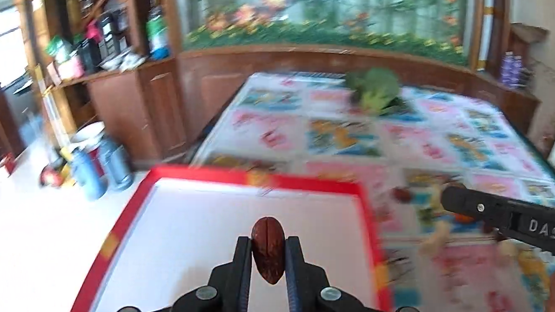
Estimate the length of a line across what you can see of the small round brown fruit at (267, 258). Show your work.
Actual span ≈ 3.1 cm
Edges: (267, 217), (268, 282)
Span in the image = √((268 - 267)² + (282 - 217)²) = 65 px
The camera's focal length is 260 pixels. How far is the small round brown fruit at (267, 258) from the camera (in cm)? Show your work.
Depth = focal length · actual span / span in the image = 260 · 3.1 / 65 = 12.4 cm
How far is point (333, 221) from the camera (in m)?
0.271
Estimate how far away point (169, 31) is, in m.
1.170
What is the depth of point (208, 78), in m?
1.340
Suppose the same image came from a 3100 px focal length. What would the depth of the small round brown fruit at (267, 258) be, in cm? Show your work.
Depth = focal length · actual span / span in the image = 3100 · 3.1 / 65 = 147.8 cm
